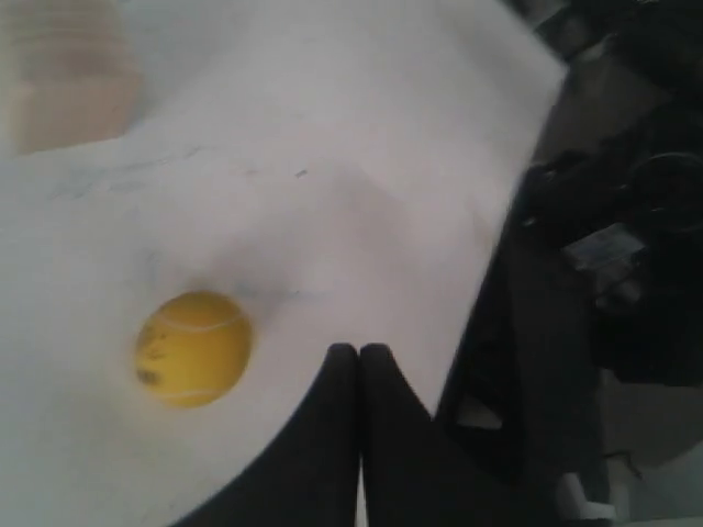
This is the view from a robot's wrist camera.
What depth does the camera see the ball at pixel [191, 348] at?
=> Approx. 26.7 cm.
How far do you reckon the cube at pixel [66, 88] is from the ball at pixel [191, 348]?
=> Approx. 15.3 cm.
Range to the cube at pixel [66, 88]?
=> Approx. 28.9 cm.
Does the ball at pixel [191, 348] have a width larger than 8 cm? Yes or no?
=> No.
